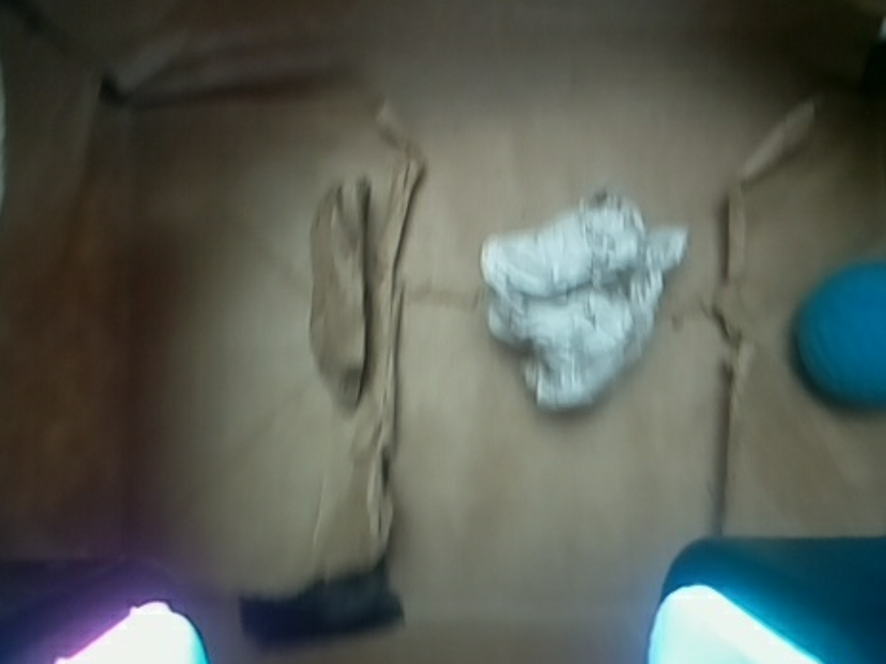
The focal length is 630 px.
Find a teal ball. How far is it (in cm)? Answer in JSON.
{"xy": [877, 332], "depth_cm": 15.5}
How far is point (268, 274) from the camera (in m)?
0.195
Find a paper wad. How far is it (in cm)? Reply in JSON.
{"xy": [582, 291], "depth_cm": 15.3}
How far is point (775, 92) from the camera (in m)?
0.184
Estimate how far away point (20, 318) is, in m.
0.174
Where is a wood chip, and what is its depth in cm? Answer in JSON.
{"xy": [343, 287], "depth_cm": 17.3}
